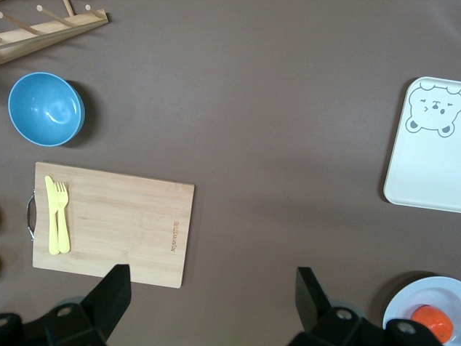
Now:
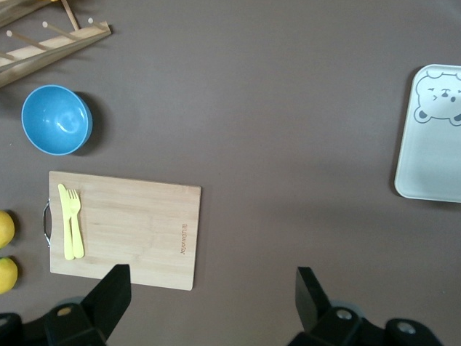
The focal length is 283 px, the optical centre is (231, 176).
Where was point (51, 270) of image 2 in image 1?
[34, 265]
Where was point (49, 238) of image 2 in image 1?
[32, 232]
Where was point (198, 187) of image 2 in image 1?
[192, 185]
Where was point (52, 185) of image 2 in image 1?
[39, 177]
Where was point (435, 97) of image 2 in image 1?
[426, 108]
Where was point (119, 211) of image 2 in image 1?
[109, 206]
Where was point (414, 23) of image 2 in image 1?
[411, 35]
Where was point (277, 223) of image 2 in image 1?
[268, 224]
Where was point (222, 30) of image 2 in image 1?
[223, 28]
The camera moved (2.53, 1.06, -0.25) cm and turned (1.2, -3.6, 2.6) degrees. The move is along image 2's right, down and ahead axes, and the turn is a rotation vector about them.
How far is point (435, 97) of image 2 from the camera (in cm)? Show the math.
Same point in image 1: (426, 108)
Lens distortion: small
With the camera's turn undone = (426, 108) rotated by (-1.2, 3.6, -2.6) degrees = (449, 102)
Disparity in x = 449 - 435 = 14 px
Pixels from centre = 449 - 231 = 218 px
Depth = (focal length × move right - pixels from centre × move ahead) / disparity = (283 × 2.53 - 218 × (-0.25)) / 14 = (715.99 - (-54.5)) / 14 = 770.49 / 14 = 55.0 cm
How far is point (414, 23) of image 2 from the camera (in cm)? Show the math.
Same point in image 1: (411, 35)
Lens distortion: small
With the camera's turn undone = (411, 35) rotated by (-1.2, 3.6, -2.6) degrees = (428, 28)
Disparity in x = 428 - 414 = 14 px
Pixels from centre = 428 - 231 = 197 px
Depth = (focal length × move right - pixels from centre × move ahead) / disparity = (283 × 2.53 - 197 × (-0.25)) / 14 = (715.99 - (-49.25)) / 14 = 765.24 / 14 = 54.7 cm
